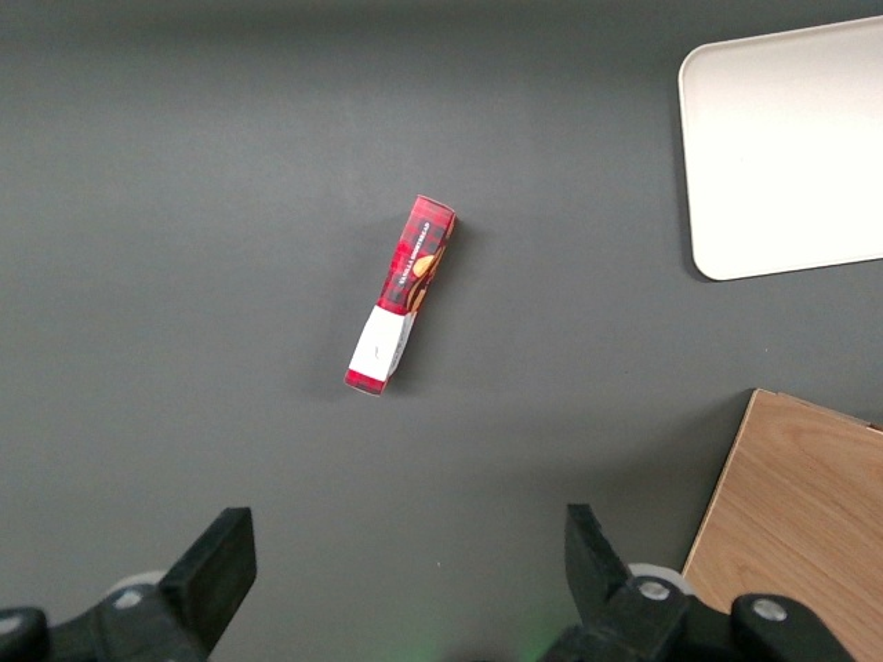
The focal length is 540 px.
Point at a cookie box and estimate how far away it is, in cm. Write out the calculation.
Position in the image: (402, 293)
Edges: (363, 390), (439, 202)
Size in pixels = sqrt((439 - 363)**2 + (390 - 202)**2) = 203 px
Physical size ~ 21.1 cm
Depth = focal length * physical size / size in pixels = 540 * 21.1 / 203 = 56.1 cm
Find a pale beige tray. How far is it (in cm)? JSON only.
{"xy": [787, 151], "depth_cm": 61.3}
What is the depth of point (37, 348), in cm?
67.0
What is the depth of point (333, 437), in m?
0.68
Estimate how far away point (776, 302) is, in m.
0.64
